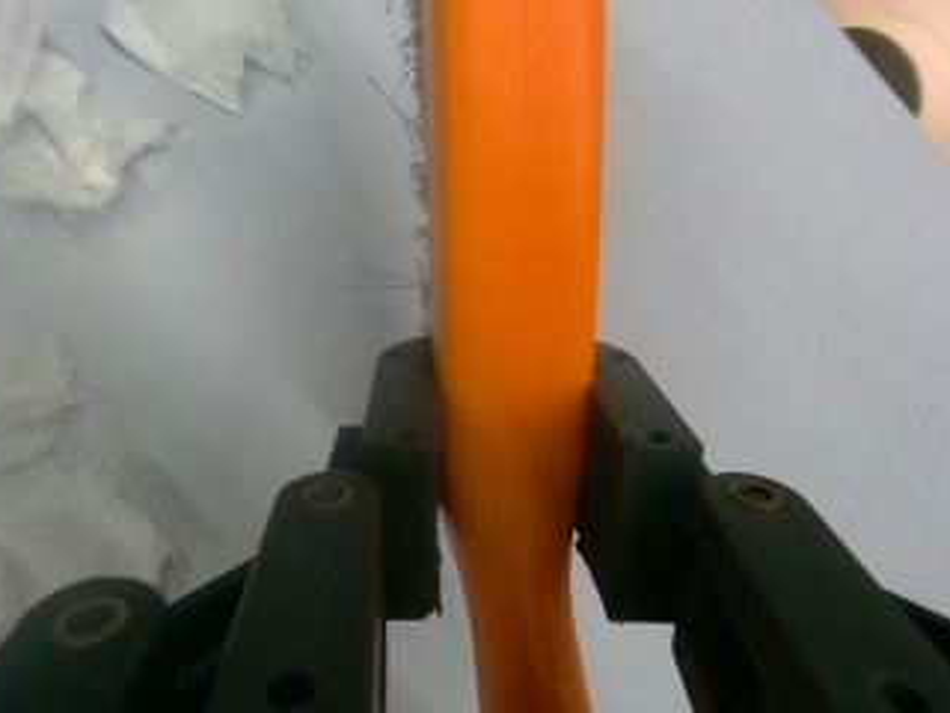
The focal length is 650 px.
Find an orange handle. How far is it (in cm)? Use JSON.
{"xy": [512, 63], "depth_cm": 7.8}
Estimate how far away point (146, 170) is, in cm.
18.8
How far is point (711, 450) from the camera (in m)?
0.204
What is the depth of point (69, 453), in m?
0.173
